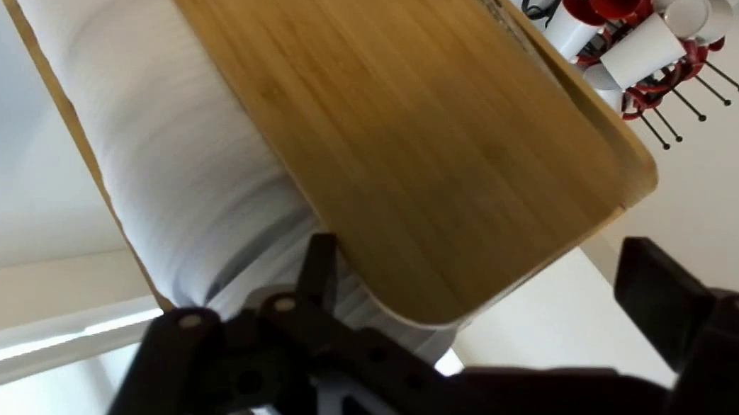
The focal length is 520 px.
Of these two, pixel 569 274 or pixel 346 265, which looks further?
pixel 569 274

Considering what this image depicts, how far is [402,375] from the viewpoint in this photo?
86mm

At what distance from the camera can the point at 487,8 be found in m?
0.203

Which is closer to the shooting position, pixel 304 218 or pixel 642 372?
pixel 304 218

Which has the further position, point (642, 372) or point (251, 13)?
point (642, 372)

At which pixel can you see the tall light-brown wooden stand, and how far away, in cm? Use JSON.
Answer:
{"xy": [404, 125], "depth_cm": 17.4}

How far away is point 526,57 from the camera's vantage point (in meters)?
0.188

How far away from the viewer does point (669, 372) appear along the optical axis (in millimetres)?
1208

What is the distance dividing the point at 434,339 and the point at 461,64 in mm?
97

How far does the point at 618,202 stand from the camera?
0.168 m

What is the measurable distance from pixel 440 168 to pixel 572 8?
35.60 inches

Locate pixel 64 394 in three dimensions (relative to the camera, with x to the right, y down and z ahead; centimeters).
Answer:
(-47.5, 29.2, 82.5)

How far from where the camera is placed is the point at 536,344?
48.46 inches

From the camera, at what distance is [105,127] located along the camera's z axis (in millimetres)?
188

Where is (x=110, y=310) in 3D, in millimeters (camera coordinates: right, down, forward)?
(-427, 170, 871)

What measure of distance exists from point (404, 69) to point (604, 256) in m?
1.355

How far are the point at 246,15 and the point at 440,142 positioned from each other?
85mm

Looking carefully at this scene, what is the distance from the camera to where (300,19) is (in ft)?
0.624
